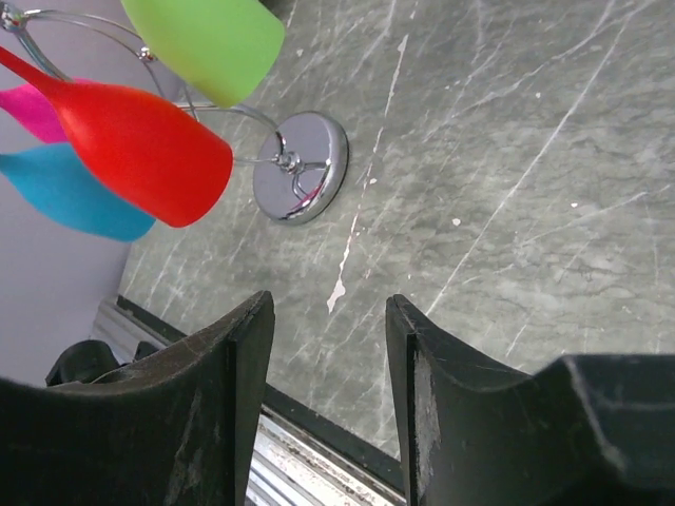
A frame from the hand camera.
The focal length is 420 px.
[request] For my depth test, please say which of the spot at pixel x=191, y=146 and the spot at pixel x=411, y=105 is the farther object.
[reply] the spot at pixel x=411, y=105
[request] Work out how far the spot at pixel x=413, y=355 is from the spot at pixel x=153, y=85.
[reply] approx. 85.6 centimetres
[request] Is the spot at pixel x=222, y=28 further back in the scene than the spot at pixel x=413, y=355?
[reply] yes
[request] the depth at the spot at pixel x=153, y=85?
[reply] approx. 78.2 centimetres
[request] The spot at pixel x=497, y=71 is how far from the camera?
[reply] approx. 39.1 centimetres
[request] distance camera the spot at pixel x=572, y=250
[reply] approx. 31.9 centimetres
